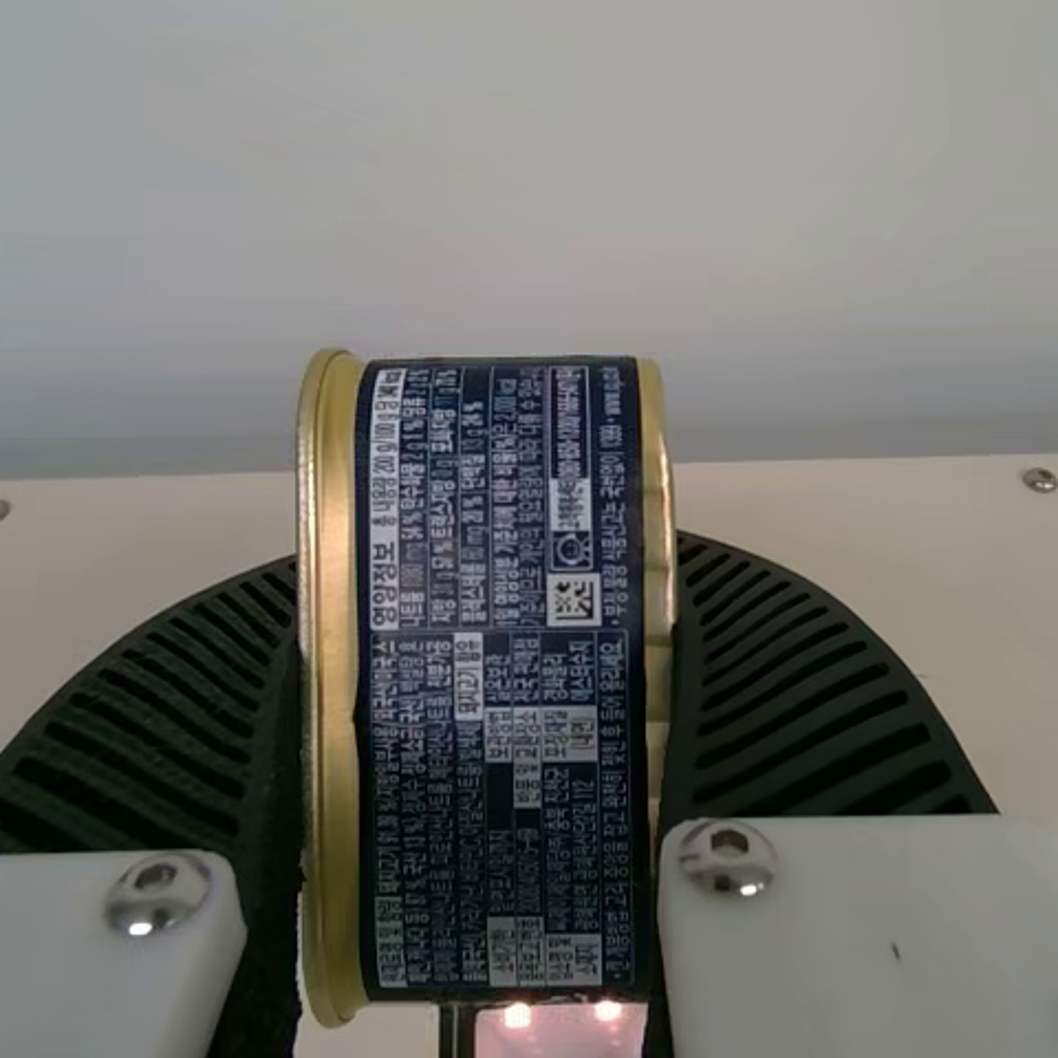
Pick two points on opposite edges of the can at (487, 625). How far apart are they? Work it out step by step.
True span ≈ 7.7 cm
Edge pixels: (487, 360), (487, 1006)
Span in pixels = 1006 - 360 = 646 px
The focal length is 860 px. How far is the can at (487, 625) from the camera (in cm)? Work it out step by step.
Depth = focal length · true span / span in pixels = 860 · 7.7 / 646 = 10.3 cm
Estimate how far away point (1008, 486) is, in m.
0.35
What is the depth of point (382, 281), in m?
0.36
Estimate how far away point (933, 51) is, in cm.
30.2
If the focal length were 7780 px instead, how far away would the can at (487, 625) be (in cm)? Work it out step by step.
Depth = focal length · true span / span in pixels = 7780 · 7.7 / 646 = 92.7 cm
